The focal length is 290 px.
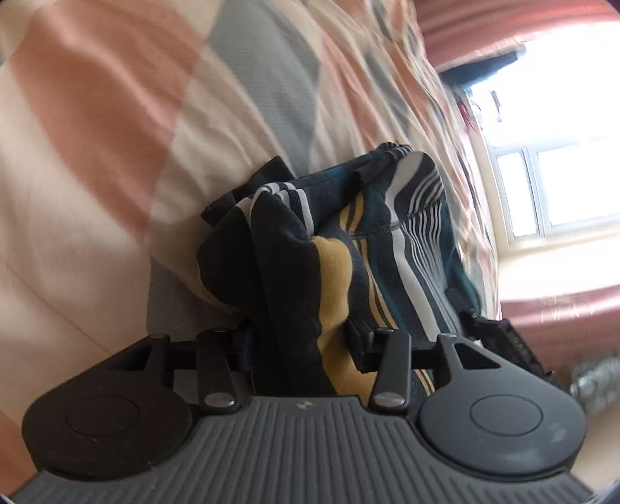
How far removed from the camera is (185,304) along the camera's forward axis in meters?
0.131

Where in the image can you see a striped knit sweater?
[372, 240]

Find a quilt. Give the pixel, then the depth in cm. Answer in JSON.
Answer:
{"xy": [128, 128], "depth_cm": 11.2}

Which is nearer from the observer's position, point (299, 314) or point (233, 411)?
point (233, 411)

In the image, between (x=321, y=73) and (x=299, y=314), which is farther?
(x=321, y=73)

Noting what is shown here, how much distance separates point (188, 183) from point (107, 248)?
5.5 cm

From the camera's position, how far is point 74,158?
9.1cm

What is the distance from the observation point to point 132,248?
0.112 m

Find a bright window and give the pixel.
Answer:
[558,163]

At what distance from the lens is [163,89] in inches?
4.94

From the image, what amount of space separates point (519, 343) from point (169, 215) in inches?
11.24

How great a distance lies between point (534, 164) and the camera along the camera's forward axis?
64.04 inches

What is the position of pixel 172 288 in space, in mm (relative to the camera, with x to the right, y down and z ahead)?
(-64, 19, 126)

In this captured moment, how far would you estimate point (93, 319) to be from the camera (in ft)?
0.298

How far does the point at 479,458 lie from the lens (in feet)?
0.121

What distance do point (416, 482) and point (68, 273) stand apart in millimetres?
128

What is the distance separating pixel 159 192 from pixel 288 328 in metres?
0.089

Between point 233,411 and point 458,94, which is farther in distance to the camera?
point 458,94

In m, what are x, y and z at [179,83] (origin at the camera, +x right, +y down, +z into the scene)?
(-0.072, -0.094, 0.133)

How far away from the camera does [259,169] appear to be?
17.2cm
